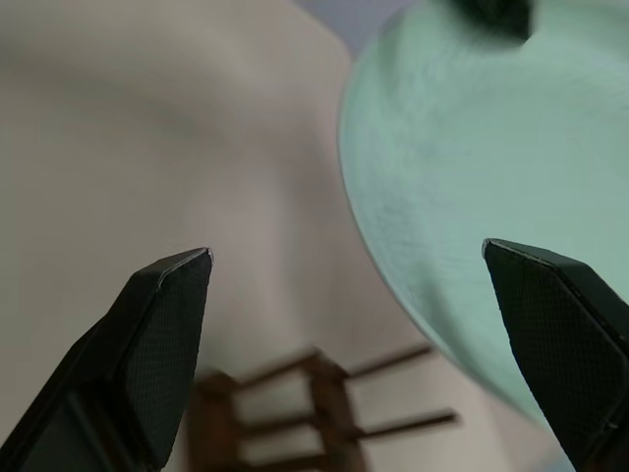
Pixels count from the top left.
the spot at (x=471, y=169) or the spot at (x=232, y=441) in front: The spot at (x=471, y=169)
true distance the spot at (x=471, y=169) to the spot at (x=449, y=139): 1.7 cm
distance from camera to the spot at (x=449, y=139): 17.5 cm
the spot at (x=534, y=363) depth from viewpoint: 8.1 cm
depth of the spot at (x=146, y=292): 7.0 cm
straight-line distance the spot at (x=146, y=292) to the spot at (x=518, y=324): 8.0 cm
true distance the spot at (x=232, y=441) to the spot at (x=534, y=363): 17.6 cm
